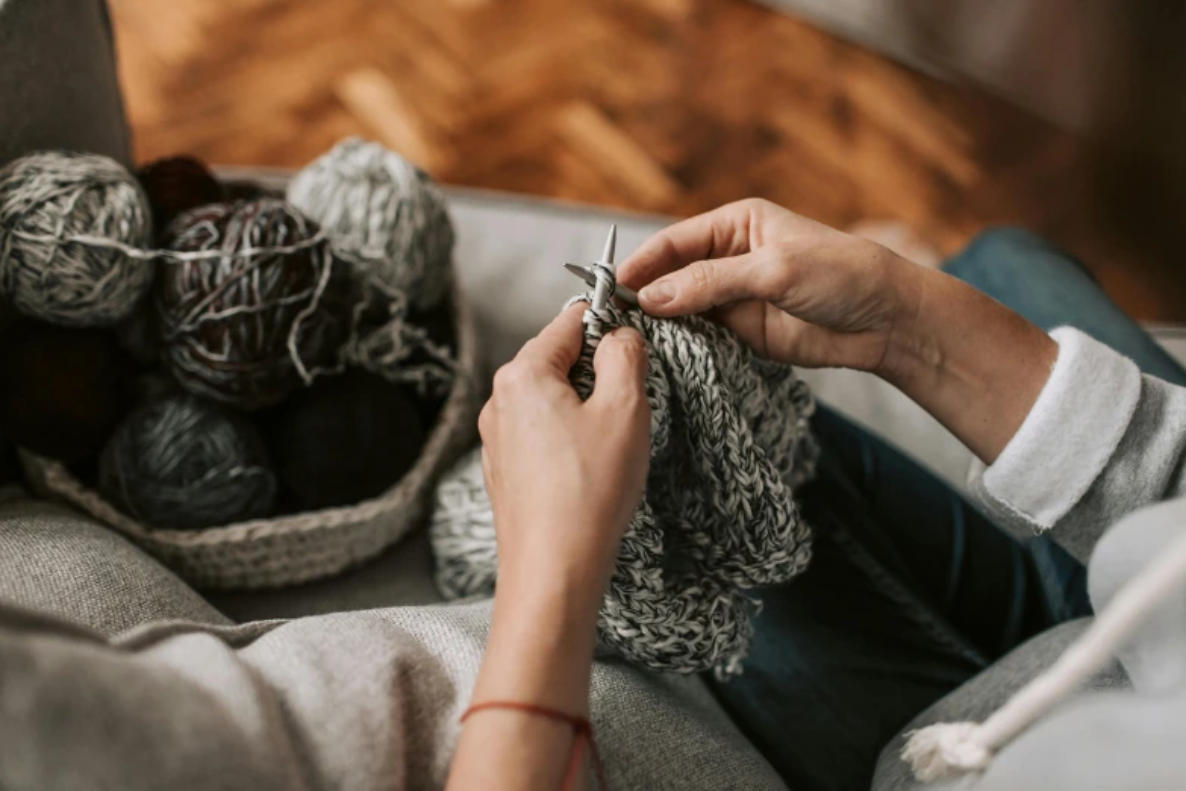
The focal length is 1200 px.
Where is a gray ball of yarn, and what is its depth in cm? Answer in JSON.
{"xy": [187, 467], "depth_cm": 70.8}
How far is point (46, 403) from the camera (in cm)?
68.3
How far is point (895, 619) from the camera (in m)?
0.695
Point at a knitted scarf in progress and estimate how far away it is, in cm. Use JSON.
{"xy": [682, 503], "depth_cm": 62.6}
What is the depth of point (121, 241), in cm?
69.1
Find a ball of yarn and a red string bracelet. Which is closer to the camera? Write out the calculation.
Ball of yarn: pixel (249, 302), depth ≈ 70.1 cm
Red string bracelet: pixel (561, 717), depth ≈ 48.1 cm
Depths: 48.1 < 70.1
Answer: red string bracelet
